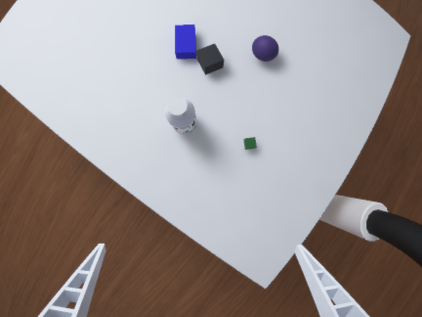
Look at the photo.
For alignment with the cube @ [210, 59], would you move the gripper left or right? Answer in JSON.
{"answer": "right"}
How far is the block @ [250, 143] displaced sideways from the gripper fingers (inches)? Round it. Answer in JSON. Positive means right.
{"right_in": 5}
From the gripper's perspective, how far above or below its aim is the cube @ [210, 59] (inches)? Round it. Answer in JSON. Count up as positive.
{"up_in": 3}
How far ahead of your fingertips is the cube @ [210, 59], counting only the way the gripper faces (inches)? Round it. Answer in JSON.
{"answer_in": 17}
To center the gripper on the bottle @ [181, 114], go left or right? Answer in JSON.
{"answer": "left"}
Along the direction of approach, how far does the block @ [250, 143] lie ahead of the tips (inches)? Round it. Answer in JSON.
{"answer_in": 15}
